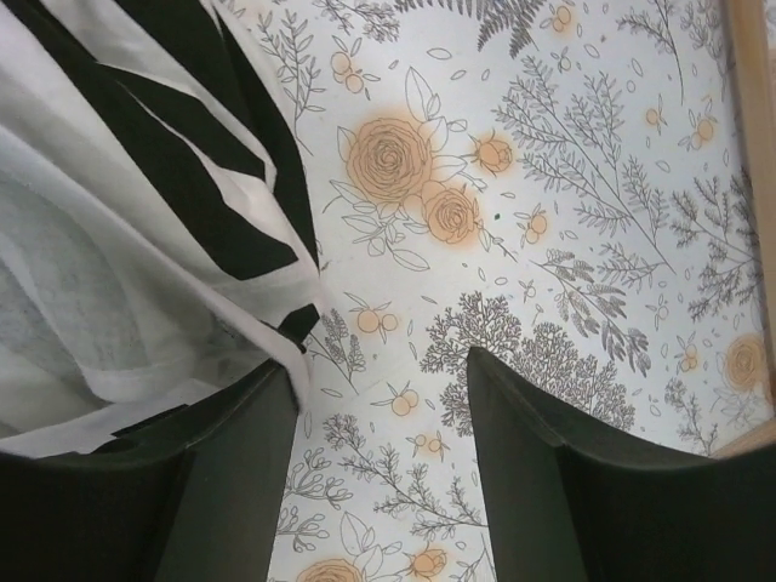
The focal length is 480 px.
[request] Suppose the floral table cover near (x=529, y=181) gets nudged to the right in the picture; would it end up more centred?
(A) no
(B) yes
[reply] A
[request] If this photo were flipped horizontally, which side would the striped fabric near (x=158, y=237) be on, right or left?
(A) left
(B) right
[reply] B
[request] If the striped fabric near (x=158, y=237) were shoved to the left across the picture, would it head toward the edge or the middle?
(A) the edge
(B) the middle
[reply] A
